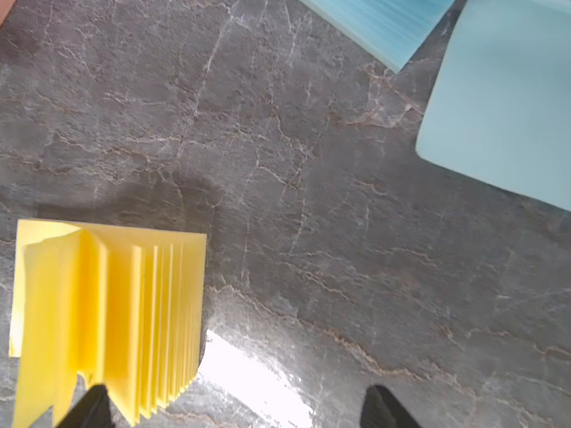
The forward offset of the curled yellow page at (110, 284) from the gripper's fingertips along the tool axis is 3.2 cm.
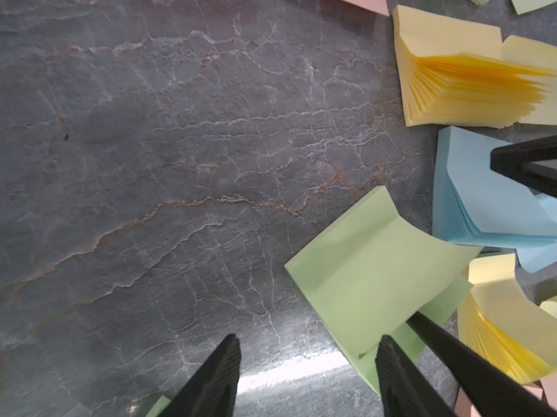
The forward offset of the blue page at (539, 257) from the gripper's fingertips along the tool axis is 10.4 cm.
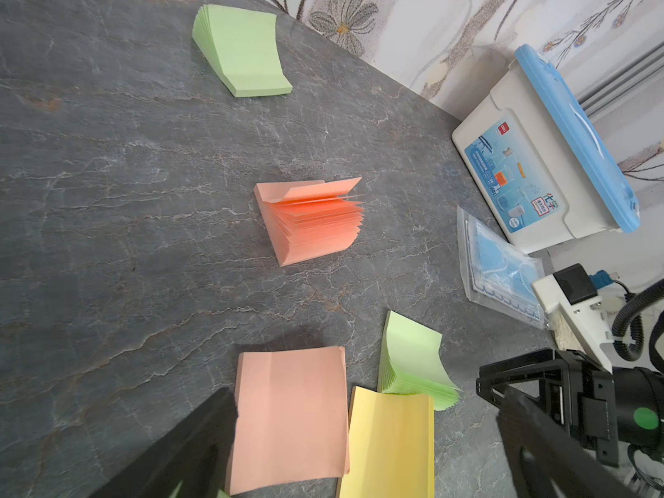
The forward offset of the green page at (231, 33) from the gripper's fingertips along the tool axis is 28.1 cm.
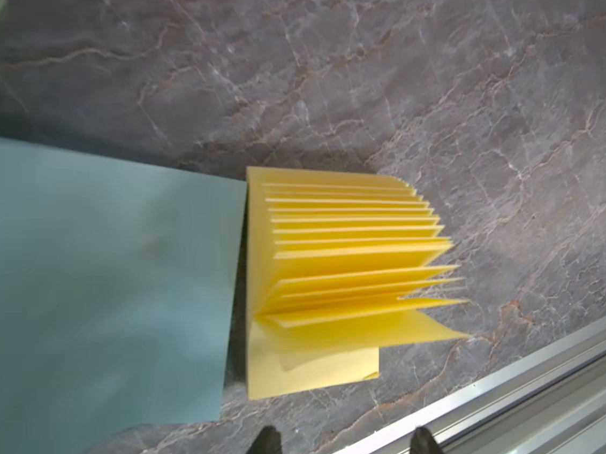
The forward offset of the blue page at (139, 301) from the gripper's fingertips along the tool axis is 2.0 cm.
